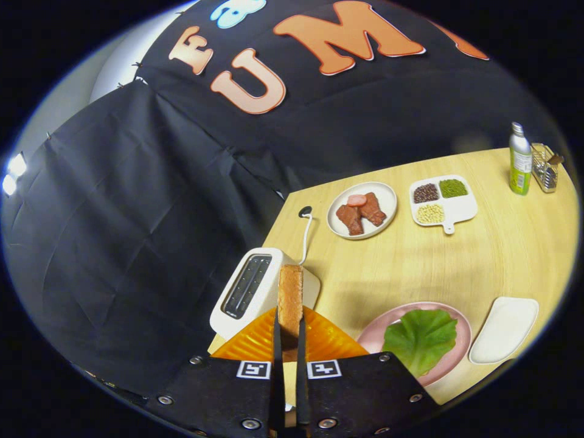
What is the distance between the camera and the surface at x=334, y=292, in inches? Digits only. 16.3
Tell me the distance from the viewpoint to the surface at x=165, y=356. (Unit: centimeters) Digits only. 59.9
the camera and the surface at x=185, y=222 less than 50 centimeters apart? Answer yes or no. no
